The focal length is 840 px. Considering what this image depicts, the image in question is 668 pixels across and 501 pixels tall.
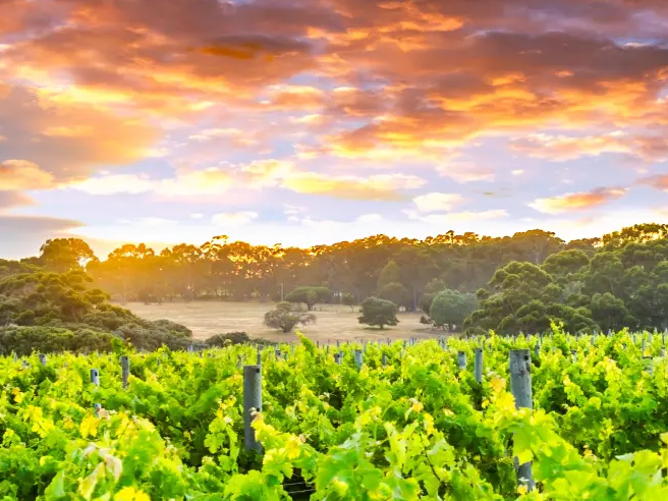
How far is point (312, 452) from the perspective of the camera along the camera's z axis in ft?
18.8

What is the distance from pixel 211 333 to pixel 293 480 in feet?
204

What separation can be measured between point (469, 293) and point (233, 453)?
239ft

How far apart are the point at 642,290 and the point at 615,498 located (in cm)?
5952

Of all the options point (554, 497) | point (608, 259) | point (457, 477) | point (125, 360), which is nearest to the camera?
point (554, 497)

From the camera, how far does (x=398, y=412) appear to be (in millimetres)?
6667

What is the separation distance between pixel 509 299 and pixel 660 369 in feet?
160

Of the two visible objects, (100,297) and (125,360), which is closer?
(125,360)

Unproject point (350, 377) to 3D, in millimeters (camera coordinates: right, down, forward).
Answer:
(226, 1704, 11191)

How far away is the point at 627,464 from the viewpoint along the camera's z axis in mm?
2404

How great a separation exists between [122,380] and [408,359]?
24.2 feet

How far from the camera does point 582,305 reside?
56.6 metres

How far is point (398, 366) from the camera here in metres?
11.7

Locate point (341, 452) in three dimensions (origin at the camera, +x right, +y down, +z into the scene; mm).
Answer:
(30, 784, 3215)

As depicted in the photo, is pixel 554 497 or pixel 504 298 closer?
pixel 554 497

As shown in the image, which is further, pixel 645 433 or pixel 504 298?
pixel 504 298

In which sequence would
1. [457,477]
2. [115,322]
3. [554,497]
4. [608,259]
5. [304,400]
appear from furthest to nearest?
1. [608,259]
2. [115,322]
3. [304,400]
4. [457,477]
5. [554,497]

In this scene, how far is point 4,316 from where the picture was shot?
165 ft

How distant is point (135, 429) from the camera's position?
4.96m

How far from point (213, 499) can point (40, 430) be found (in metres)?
3.53

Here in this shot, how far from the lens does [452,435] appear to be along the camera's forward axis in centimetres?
695

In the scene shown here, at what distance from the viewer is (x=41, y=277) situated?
177ft

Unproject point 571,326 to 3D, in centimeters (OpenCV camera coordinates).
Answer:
(1494, 477, 5222)
